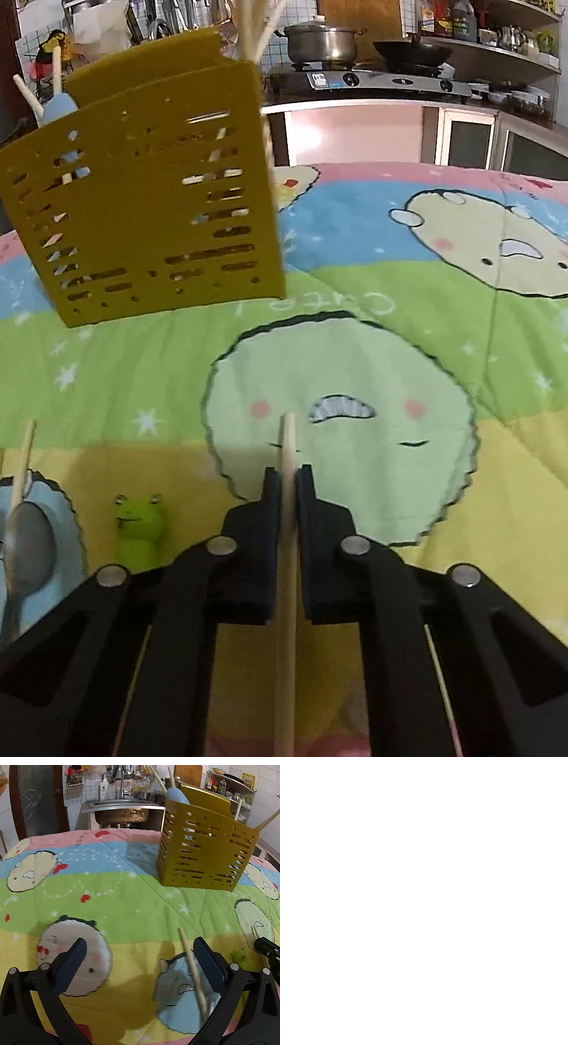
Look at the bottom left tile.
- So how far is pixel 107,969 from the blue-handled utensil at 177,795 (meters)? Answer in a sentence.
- Pixel 107,969 and the blue-handled utensil at 177,795 sit about 0.249 m from each other.
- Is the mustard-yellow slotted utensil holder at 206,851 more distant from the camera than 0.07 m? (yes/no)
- yes
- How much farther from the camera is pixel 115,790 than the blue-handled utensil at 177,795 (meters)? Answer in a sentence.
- The additional distance from the camera to pixel 115,790, beyond the blue-handled utensil at 177,795, is 0.815 m.
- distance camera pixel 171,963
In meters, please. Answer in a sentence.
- The z-distance from the camera to pixel 171,963 is 0.131 m.
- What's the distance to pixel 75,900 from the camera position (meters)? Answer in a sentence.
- Relative to the camera, pixel 75,900 sits at a depth of 0.172 m.
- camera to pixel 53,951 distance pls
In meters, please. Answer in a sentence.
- The camera is separated from pixel 53,951 by 0.124 m.
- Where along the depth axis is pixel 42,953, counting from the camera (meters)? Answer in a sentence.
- Pixel 42,953 has a depth from the camera of 0.119 m.
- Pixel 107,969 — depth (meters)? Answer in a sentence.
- Relative to the camera, pixel 107,969 sits at a depth of 0.122 m.
